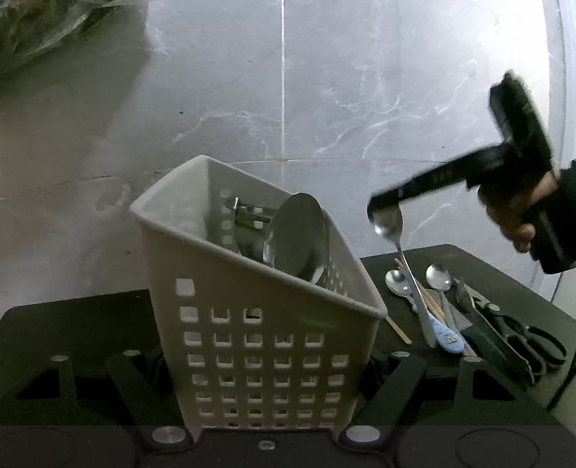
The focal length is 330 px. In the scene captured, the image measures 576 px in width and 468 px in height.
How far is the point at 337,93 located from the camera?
0.381 m

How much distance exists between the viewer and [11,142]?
256 mm

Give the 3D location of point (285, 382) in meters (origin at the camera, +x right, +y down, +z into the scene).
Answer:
(0.000, 0.050, 0.104)

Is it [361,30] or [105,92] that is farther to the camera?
[361,30]

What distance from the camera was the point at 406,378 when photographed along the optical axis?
0.272ft

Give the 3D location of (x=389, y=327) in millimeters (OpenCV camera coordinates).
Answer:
(104, 93, 318)

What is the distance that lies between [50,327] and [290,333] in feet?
1.070

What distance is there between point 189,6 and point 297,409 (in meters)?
0.373

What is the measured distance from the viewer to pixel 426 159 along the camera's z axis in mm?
462

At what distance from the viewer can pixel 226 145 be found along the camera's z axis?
35.5 cm

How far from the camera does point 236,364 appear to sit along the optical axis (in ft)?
0.332

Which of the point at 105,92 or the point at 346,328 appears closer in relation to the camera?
the point at 346,328

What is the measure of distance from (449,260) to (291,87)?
0.341 metres

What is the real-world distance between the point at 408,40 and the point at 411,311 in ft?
1.188

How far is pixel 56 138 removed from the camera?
0.280 meters

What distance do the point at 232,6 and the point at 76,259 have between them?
1.112 feet

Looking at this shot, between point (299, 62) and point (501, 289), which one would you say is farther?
point (501, 289)

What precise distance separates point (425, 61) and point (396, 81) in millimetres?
69

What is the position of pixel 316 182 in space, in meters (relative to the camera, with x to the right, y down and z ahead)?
(0.035, -0.065, 0.410)

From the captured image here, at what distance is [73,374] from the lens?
0.073 metres

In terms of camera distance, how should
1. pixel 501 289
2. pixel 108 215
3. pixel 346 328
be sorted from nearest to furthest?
pixel 346 328
pixel 108 215
pixel 501 289

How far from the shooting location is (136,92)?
299mm

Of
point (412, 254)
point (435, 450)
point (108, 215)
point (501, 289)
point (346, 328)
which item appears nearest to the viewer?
point (435, 450)
